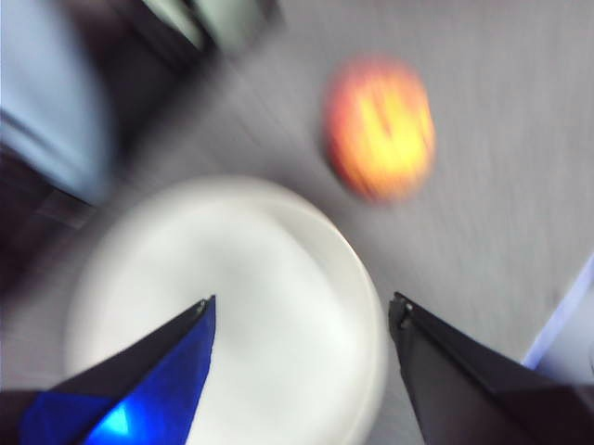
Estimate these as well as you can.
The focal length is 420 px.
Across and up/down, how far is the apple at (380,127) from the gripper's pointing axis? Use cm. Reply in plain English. To center the apple at (380,127) on the tool axis, the gripper moves 5.3 cm to the right and 3.1 cm up.
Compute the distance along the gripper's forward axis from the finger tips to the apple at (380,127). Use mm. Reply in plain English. To be level with the apple at (380,127), the gripper must still advance 185 mm.
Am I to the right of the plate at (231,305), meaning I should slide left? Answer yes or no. Yes
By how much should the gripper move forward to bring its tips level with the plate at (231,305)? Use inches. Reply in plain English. In the pointing direction, the distance still to close between the jaws and the plate at (231,305) is 5.7 in.
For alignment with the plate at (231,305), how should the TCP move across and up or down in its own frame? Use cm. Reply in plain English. To center the plate at (231,305) on the tool axis, the gripper moves 5.1 cm to the left and 8.8 cm down.
